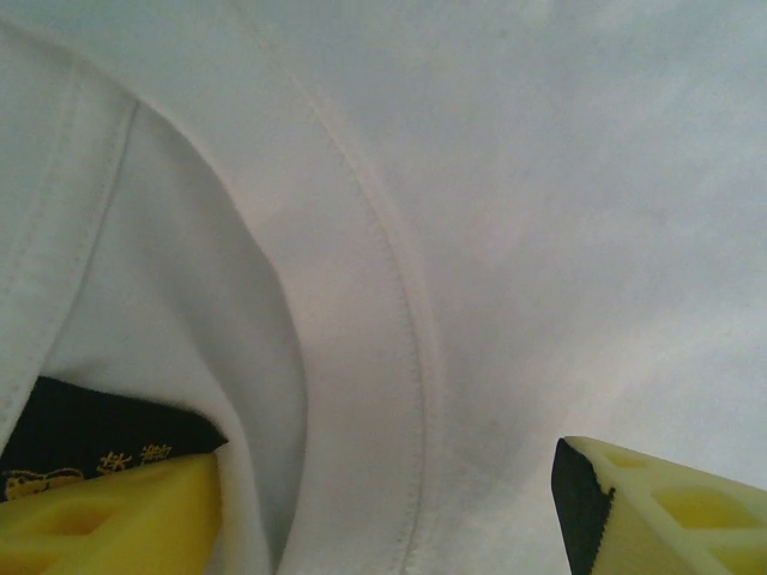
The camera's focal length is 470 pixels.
1. If arms enter from the left and right edges of the photo and the nearer arm always does the grasp, should the left arm take the white cloth located at (501, 204)?
no
2. After the wrist spins the camera 360 degrees about its viewing axis, where does the white cloth located at (501, 204) appear, left or right?
right
